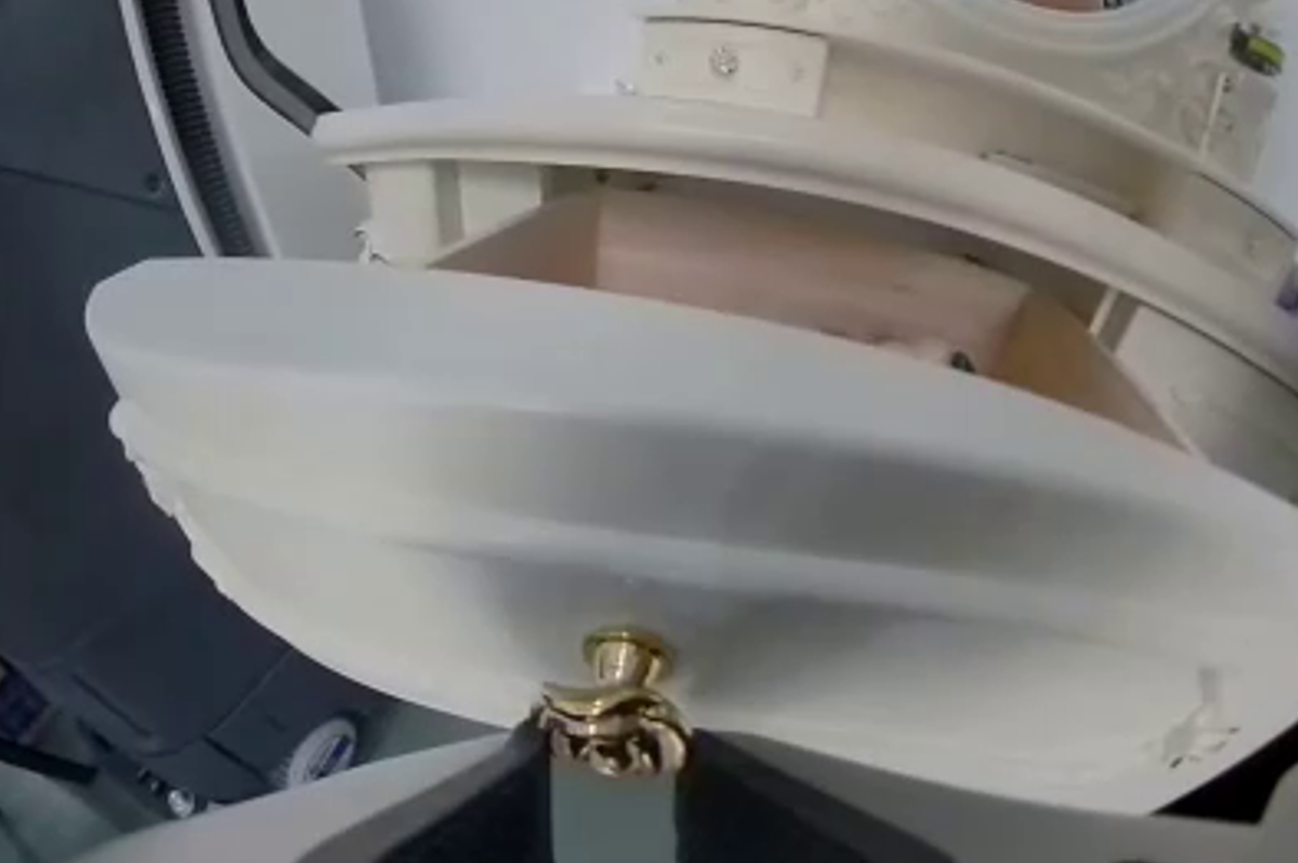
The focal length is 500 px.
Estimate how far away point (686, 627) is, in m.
0.096
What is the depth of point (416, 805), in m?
0.065
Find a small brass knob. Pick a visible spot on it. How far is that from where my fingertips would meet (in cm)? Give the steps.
Where the fingertips would meet: pixel (641, 723), depth ≈ 11.0 cm
Small brass knob: pixel (620, 713), depth ≈ 9.4 cm
Ahead = object depth - fingertip depth = 9.4 - 11.0 = -1.6 cm
Right of the fingertips ≈ -0.5 cm
Down from the fingertips ≈ -1.0 cm
Distance = sqrt(ahead^2 + right^2 + down^2) = sqrt((-1.6)^2 + (-0.5)^2 + (-1.0)^2) = 2.0 cm
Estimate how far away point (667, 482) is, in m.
0.077
